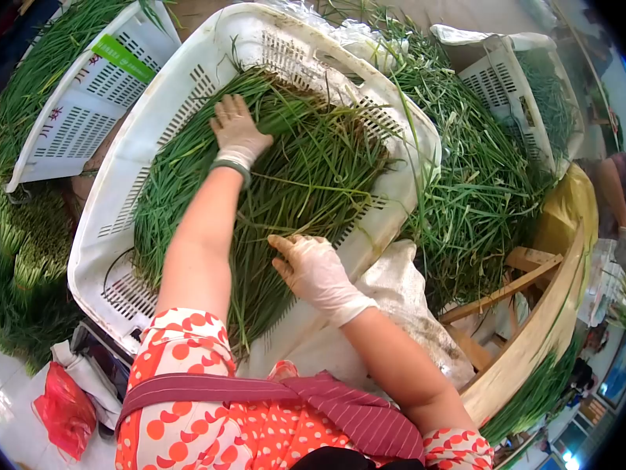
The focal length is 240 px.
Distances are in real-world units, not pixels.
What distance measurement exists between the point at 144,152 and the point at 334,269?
1.312ft

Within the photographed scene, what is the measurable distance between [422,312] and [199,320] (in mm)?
281

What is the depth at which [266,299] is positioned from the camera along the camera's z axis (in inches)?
19.94

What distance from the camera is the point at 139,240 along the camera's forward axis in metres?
0.47

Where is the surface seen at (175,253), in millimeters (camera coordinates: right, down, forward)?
(-143, 20, 222)

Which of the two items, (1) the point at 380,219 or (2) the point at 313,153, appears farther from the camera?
(2) the point at 313,153

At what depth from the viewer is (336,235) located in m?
0.49

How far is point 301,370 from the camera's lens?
319 millimetres

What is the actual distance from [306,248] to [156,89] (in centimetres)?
33.8

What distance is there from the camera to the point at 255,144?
384 mm

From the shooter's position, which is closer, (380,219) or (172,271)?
(172,271)

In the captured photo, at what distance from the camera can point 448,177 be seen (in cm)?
44.3

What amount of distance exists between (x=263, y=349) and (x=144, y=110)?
50.5 cm

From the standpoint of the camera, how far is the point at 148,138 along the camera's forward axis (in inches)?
13.22

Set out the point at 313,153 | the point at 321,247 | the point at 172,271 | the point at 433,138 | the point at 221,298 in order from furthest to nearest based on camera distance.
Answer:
the point at 313,153
the point at 433,138
the point at 321,247
the point at 221,298
the point at 172,271

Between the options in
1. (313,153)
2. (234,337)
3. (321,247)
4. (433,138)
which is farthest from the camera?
(234,337)

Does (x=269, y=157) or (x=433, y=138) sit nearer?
(x=433, y=138)

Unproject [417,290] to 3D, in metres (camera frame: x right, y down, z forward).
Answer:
(0.149, 0.078, 0.311)

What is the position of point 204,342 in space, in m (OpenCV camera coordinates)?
(-0.086, 0.086, 0.165)

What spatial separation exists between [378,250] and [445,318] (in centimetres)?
38.8

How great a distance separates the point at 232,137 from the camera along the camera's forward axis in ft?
1.21

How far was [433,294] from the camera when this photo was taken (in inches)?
22.98

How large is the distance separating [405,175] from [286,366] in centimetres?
35.6
